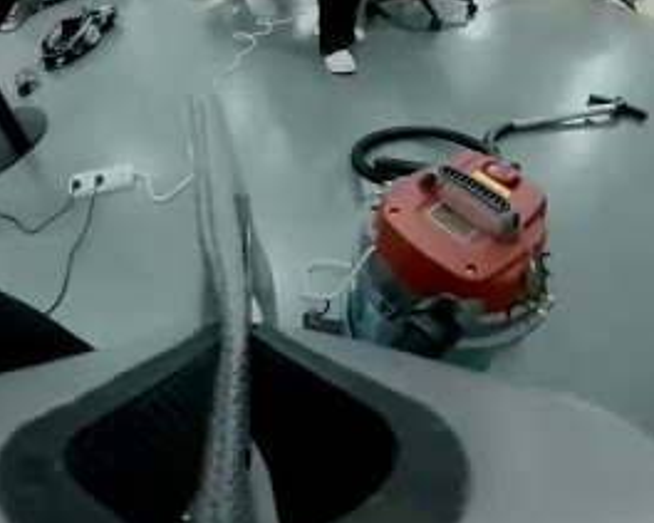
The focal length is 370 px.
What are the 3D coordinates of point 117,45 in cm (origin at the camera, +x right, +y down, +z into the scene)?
(-127.0, -128.9, 179.3)

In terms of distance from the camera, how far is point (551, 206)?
112.2cm

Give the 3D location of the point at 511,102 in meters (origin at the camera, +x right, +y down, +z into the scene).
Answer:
(0.781, -0.595, 1.422)

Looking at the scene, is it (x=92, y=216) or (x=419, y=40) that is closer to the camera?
(x=92, y=216)

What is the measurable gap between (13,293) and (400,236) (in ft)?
3.520

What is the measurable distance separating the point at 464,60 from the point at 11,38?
345.9 centimetres

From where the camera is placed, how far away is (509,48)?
5.557ft

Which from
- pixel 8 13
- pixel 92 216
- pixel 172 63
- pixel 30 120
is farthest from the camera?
pixel 172 63

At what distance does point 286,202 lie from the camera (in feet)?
3.680

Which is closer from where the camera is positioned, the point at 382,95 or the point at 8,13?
the point at 8,13

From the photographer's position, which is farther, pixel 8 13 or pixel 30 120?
pixel 30 120

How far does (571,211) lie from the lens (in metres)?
1.115

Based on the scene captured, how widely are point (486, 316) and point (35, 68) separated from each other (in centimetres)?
264.1

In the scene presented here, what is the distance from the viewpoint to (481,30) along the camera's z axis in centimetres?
180.8

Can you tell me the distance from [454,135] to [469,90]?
16.15 inches

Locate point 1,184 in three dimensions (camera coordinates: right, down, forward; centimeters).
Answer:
(-128.1, -22.9, 112.3)

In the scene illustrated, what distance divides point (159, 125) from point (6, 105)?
2.292 ft

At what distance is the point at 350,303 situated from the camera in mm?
757

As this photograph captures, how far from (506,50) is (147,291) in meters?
1.941

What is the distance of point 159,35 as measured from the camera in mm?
1847

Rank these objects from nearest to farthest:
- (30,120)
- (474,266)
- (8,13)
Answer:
(8,13) < (474,266) < (30,120)

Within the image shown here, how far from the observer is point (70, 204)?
108.3 centimetres

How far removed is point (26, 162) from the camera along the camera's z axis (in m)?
1.201
